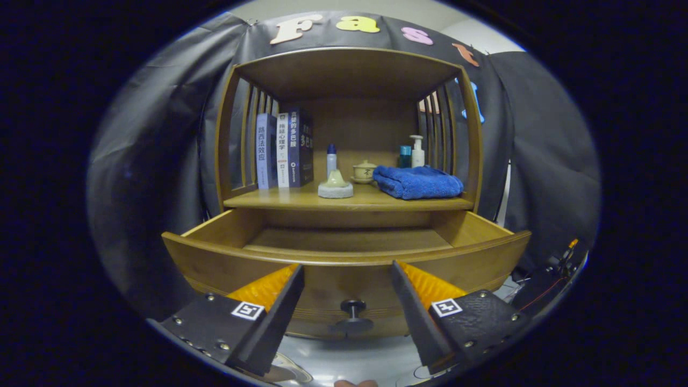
<question>Judging from the image, how far is the countertop at (301, 199) from the small stone-like stand at (335, 185)?</question>
<answer>7.5cm.</answer>
<question>How far off is the spot at pixel (316, 117) from whoever took this picture?</question>
<answer>57.6cm.</answer>
<question>Are the camera and the blue towel at (416, 181) separated by more than 18cm? Yes or no?</question>
<answer>Yes.</answer>
<question>Guess how far the countertop at (301, 199) is from the lens.</question>
<answer>34.1cm.</answer>
<question>Answer this for the image: the small stone-like stand at (335, 185) closer to the camera than the spot at pixel (251, 315)? Yes or no?</question>
<answer>No.</answer>
<question>Work out whether the spot at pixel (262, 125) or the spot at pixel (375, 273) is the more distant one.</question>
<answer>The spot at pixel (262, 125).</answer>
